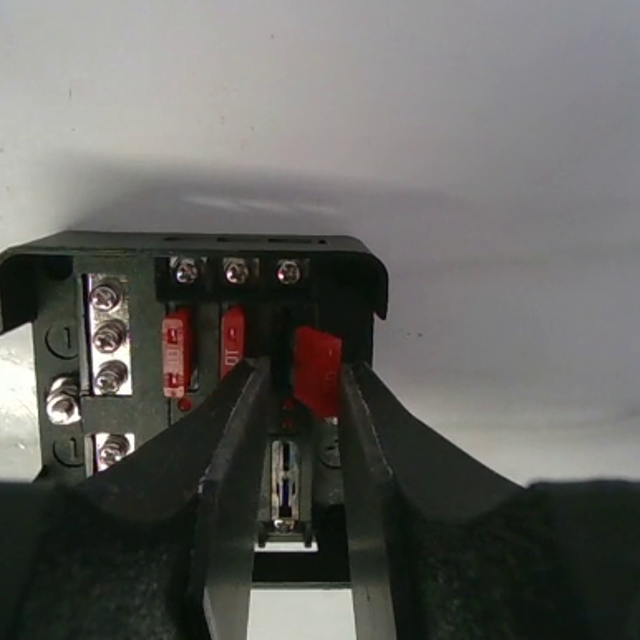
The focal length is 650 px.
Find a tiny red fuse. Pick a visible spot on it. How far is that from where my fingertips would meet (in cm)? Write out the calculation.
Where the fingertips would meet: pixel (290, 375), depth ≈ 14.9 cm
Tiny red fuse: pixel (319, 350), depth ≈ 14.7 cm
Forward = object depth − fingertip depth = 14.7 − 14.9 = -0.2 cm
Right of the fingertips ≈ 0.7 cm
Down from the fingertips ≈ -0.6 cm
Straight-line distance = √(forward² + right² + down²) = √((-0.2)² + 0.7² + (-0.6)²) = 0.9 cm
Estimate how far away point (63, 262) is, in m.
0.160
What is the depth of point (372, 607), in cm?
8.4
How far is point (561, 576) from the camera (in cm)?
3.1
